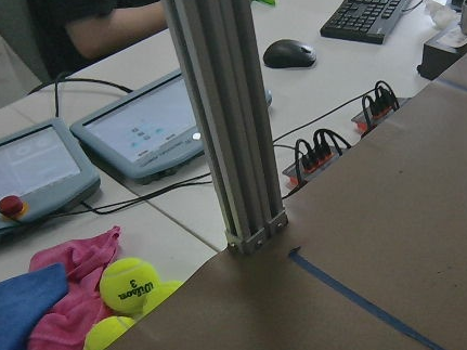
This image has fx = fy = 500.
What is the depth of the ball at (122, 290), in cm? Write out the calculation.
Physical span ~ 6.7 cm
Endpoints: (110, 308), (143, 260)
Span in pixels = sqrt((143 - 110)**2 + (308 - 260)**2) = 58 px
Depth = focal length * physical span / span in pixels = 500 * 6.7 / 58 = 57.8 cm
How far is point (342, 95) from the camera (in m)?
0.967
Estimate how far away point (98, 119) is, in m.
0.900
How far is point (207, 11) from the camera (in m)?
0.377
